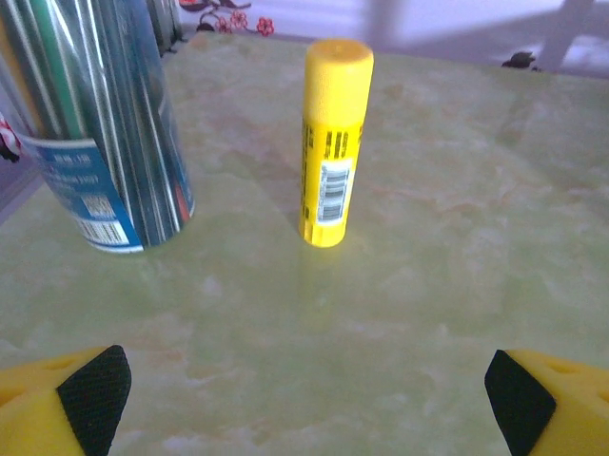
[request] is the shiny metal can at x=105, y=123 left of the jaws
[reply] yes
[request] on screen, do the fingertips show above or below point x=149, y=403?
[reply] above
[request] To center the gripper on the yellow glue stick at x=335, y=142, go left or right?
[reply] right
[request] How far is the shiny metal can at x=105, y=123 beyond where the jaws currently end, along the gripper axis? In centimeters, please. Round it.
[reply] 8 centimeters
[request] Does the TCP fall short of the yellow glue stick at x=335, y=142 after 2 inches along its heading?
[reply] yes
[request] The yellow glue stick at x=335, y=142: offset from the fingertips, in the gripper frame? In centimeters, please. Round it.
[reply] 1 centimeter right, 3 centimeters up and 9 centimeters forward
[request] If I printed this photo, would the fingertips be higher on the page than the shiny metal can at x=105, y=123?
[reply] no
